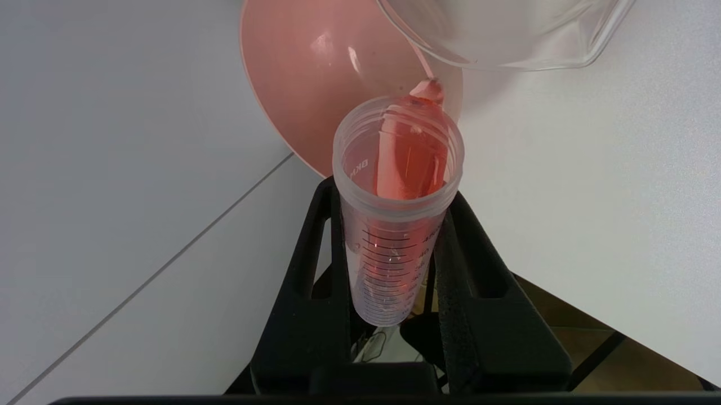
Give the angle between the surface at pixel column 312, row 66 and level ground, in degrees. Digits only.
60
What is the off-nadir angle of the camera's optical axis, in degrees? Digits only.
61
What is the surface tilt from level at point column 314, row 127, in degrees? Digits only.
75
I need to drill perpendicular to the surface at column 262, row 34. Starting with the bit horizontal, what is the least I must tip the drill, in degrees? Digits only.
18
